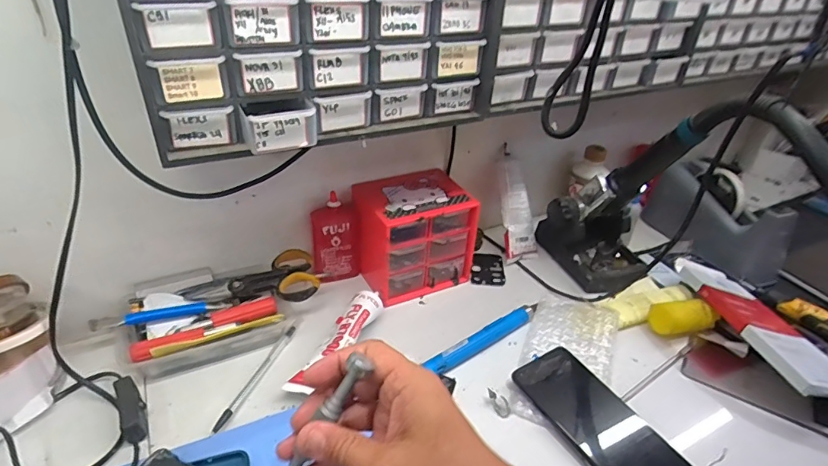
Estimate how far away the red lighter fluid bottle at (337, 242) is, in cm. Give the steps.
Edges: (331, 190), (338, 280)
Actual size across the line of sight ≈ 11.0 cm
Size in pixels = √((338 - 331)² + (280 - 190)²) = 90 px
Focal length ≈ 480 px
Depth = focal length × actual size / size in pixels = 480 × 11.0 / 90 = 58.7 cm
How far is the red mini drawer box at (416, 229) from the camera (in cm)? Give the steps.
Edges: (416, 171), (415, 298)
Actual size across the line of sight ≈ 15.9 cm
Size in pixels = √((416 - 415)² + (298 - 171)²) = 127 px
Depth = focal length × actual size / size in pixels = 480 × 15.9 / 127 = 60.1 cm
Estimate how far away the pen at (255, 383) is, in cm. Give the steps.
Edges: (298, 322), (213, 433)
Actual size across the line of sight ≈ 13.8 cm
Size in pixels = √((298 - 213)² + (433 - 322)²) = 140 px
Depth = focal length × actual size / size in pixels = 480 × 13.8 / 140 = 47.3 cm
